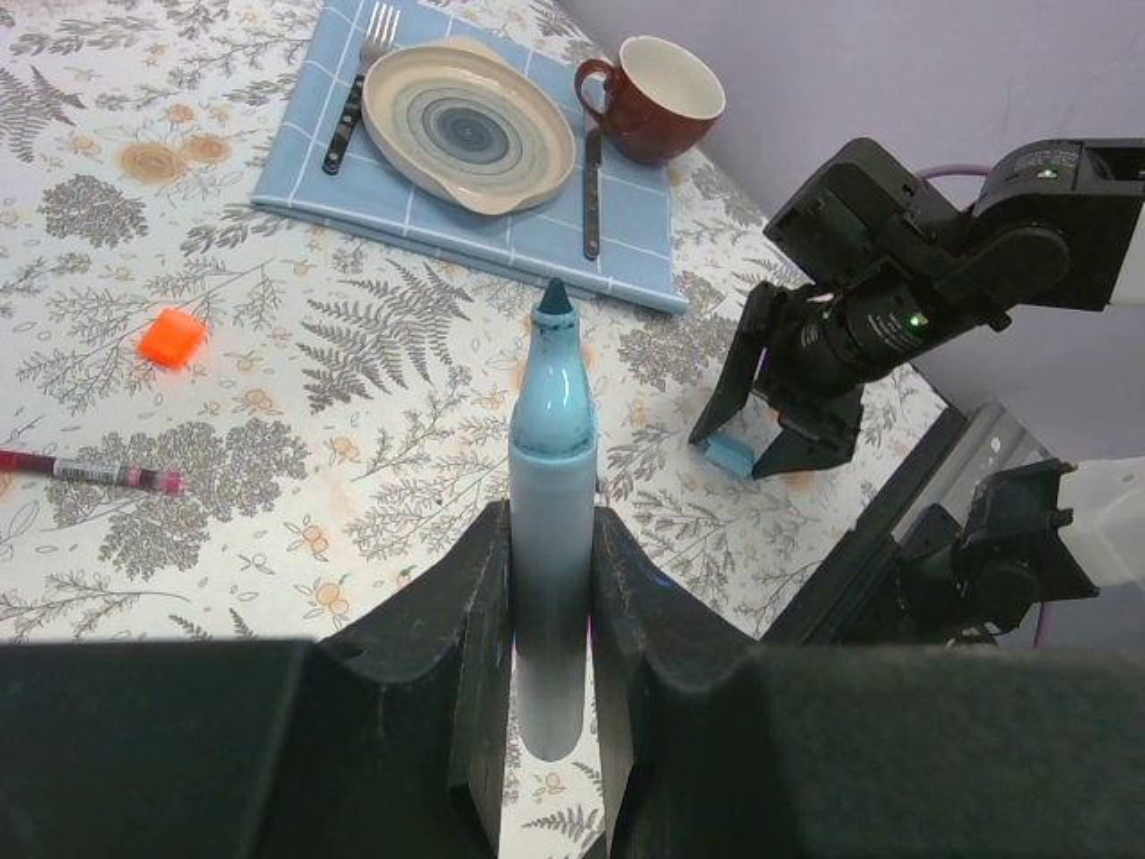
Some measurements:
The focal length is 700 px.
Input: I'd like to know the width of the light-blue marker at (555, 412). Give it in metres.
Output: about 0.014 metres
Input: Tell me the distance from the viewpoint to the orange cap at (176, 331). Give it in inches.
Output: about 16.4 inches
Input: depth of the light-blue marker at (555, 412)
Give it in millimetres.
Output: about 105 millimetres
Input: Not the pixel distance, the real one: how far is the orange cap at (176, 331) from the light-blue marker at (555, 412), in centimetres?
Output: about 39.0 centimetres
